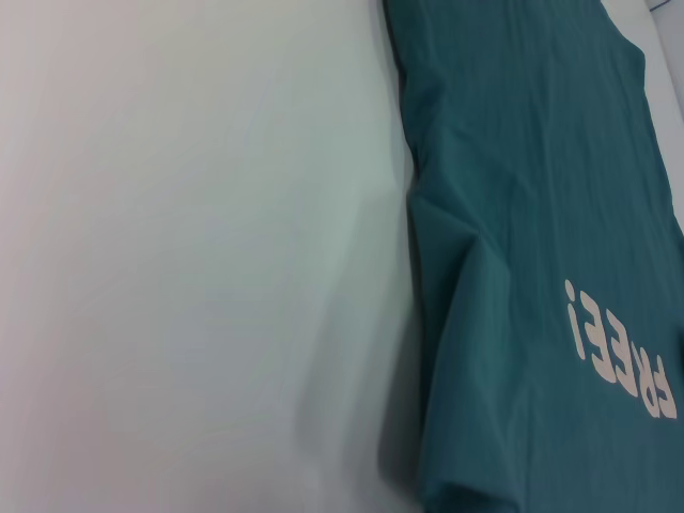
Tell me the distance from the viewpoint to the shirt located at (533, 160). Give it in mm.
403 millimeters
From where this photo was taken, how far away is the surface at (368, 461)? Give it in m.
0.202 meters
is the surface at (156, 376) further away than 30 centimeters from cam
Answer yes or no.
no
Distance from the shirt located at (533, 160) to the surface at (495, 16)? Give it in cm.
10.5 centimeters
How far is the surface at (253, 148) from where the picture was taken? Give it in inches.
8.1 inches
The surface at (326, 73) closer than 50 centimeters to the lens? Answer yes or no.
yes
